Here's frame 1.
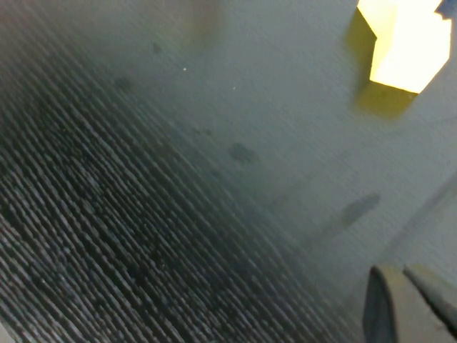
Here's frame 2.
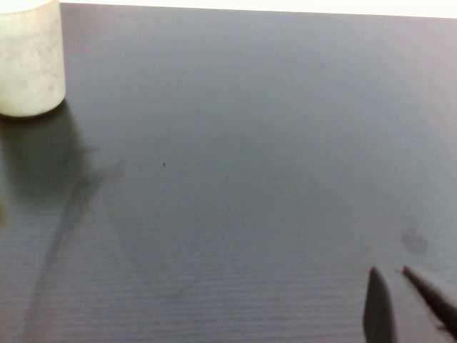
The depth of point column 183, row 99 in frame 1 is 268mm.
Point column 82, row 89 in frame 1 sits 261mm from the camera.
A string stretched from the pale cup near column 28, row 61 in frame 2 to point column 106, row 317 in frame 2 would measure 214mm.
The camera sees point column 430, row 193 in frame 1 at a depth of 269mm.
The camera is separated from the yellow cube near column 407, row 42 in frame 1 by 268mm.
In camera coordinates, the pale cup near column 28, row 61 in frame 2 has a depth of 329mm.
